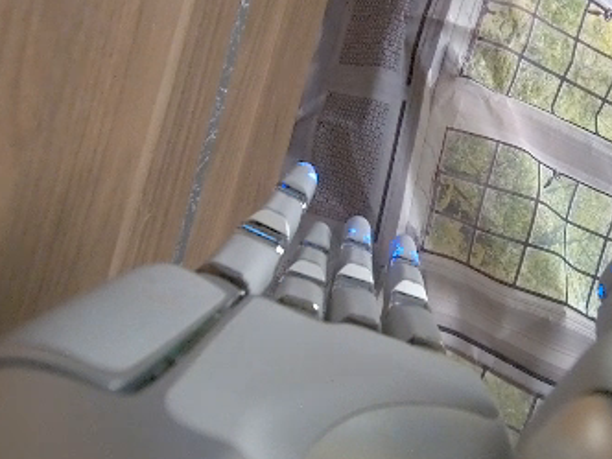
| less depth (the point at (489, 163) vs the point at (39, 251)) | the point at (39, 251) |
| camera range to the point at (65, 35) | 8.0 inches |
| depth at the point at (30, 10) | 7.2 inches |
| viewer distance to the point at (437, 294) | 21.9 inches |
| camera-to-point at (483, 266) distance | 20.3 inches |
